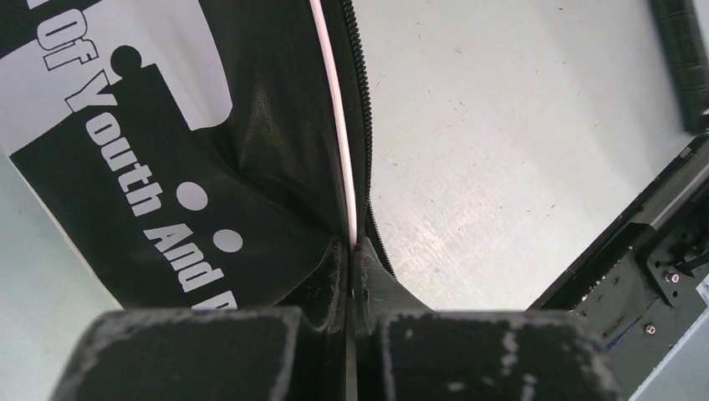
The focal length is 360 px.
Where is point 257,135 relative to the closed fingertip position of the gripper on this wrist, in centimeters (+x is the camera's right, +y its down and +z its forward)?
(-4.9, -5.2, 3.5)

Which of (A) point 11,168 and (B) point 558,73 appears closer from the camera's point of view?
(A) point 11,168

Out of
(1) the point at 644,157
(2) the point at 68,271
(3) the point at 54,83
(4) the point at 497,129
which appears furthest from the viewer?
(1) the point at 644,157

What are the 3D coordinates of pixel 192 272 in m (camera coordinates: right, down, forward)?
(-0.096, 0.042, 0.210)

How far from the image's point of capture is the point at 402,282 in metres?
0.277

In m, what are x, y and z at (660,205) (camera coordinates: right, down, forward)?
(0.293, 0.004, 0.342)

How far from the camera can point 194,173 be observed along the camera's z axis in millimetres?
208

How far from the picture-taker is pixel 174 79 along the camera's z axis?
8.15 inches

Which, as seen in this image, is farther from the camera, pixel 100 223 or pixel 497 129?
pixel 497 129

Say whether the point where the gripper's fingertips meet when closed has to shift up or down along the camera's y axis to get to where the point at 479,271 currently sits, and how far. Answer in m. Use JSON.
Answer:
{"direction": "down", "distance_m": 0.039}

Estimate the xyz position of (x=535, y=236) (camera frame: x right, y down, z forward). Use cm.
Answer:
(15.3, 2.9, 30.5)

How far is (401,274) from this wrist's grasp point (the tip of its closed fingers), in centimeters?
13.7

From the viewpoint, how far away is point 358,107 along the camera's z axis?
5.05 inches

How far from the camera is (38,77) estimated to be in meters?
0.193

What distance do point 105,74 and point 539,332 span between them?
0.803 feet

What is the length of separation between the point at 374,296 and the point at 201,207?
0.156m

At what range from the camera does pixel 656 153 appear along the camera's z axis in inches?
13.17

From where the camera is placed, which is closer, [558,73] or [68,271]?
[68,271]

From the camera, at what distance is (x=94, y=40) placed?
0.198m

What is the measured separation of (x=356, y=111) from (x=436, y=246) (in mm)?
179

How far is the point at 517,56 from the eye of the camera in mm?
286

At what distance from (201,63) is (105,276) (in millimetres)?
140

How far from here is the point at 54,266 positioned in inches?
8.47

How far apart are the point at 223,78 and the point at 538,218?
265mm

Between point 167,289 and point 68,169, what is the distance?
0.087 meters

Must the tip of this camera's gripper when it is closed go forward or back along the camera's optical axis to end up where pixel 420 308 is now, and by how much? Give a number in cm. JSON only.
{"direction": "back", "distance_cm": 6.6}

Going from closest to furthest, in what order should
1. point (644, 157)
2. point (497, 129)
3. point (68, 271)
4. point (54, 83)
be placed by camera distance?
point (54, 83)
point (68, 271)
point (497, 129)
point (644, 157)
